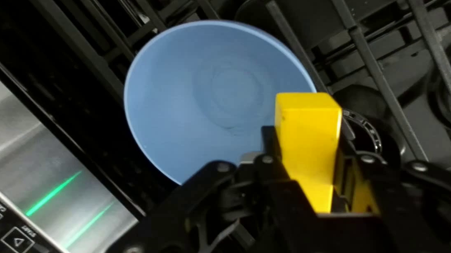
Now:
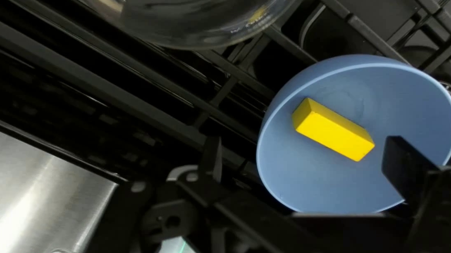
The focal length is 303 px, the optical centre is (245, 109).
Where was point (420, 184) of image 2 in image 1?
on the gripper
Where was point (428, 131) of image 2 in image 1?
hidden
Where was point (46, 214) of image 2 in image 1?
out of view
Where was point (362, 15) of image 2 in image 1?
[284, 6]
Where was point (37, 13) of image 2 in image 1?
out of view
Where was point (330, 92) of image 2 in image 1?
[236, 72]
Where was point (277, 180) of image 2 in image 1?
[148, 132]
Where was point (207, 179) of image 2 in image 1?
on the gripper
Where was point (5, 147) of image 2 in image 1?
out of view
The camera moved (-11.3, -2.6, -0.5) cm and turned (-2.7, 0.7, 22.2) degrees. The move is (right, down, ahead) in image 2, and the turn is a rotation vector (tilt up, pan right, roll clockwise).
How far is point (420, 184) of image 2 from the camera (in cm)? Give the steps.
Match in image 1: it moves with the camera, so can't triangulate
Depth by eye ≈ 12.9 cm
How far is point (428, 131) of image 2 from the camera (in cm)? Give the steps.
Match in image 1: hidden, so can't triangulate
Depth by eye ≈ 26.4 cm
